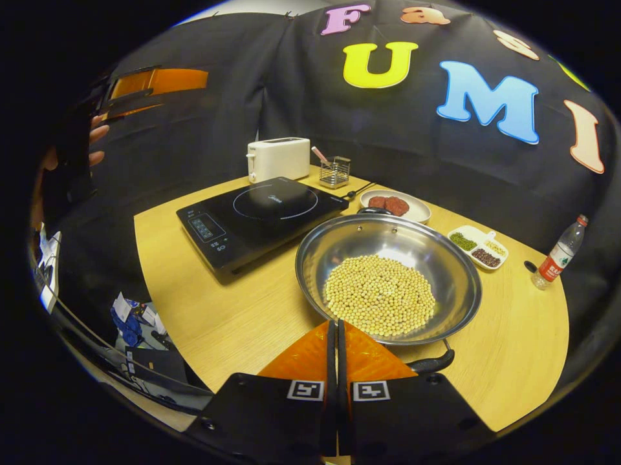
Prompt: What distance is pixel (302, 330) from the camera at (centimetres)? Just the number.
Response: 24.2

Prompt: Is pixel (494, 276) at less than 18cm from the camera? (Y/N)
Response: N

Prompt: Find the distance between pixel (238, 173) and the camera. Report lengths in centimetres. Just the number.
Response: 121.2

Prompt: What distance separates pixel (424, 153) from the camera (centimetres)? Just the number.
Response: 58.4

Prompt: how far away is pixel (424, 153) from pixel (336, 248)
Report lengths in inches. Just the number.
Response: 21.2

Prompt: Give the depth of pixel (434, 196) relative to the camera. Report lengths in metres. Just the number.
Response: 0.625

